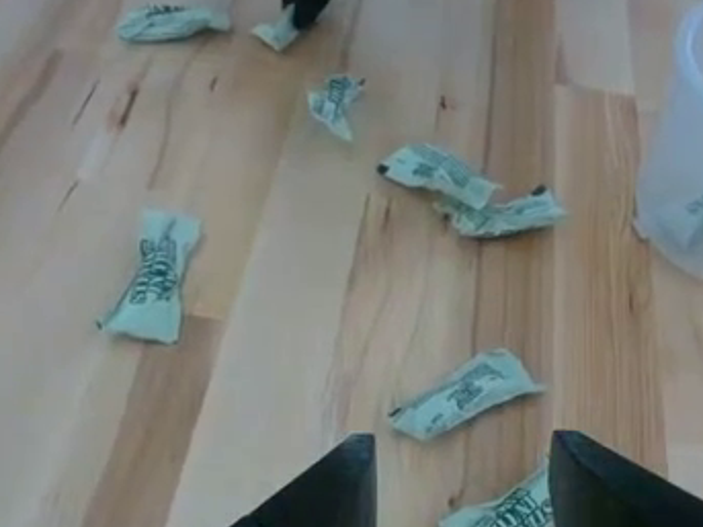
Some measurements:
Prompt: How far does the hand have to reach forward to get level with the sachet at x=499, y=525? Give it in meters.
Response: 0.091m

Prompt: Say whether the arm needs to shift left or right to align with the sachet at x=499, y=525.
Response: Right

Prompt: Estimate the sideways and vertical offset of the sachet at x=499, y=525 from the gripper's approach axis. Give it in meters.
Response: 0.019m right and 0.076m down

